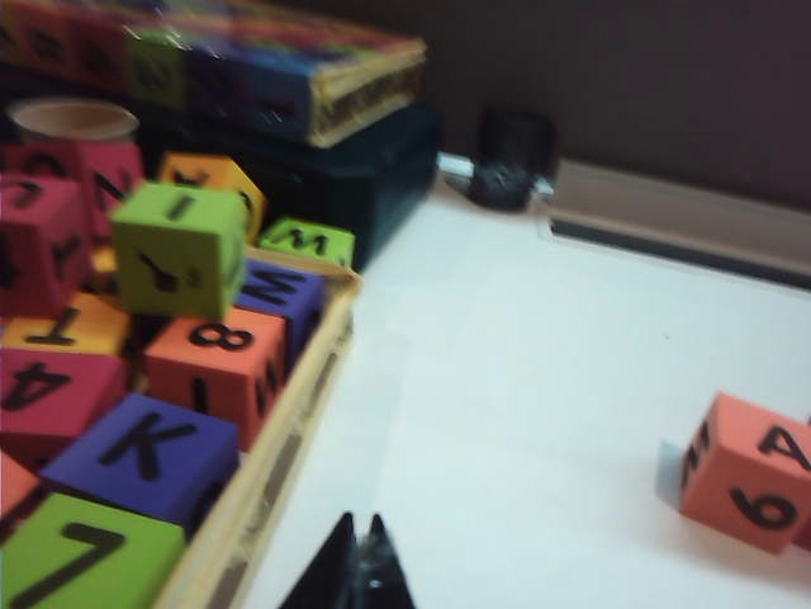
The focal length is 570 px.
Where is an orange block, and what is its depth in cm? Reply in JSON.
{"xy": [748, 466], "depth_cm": 28.5}
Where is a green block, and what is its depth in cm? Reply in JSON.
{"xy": [179, 235], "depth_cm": 27.5}
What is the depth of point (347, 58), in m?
0.484
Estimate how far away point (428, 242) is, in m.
0.555
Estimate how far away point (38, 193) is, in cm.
28.2
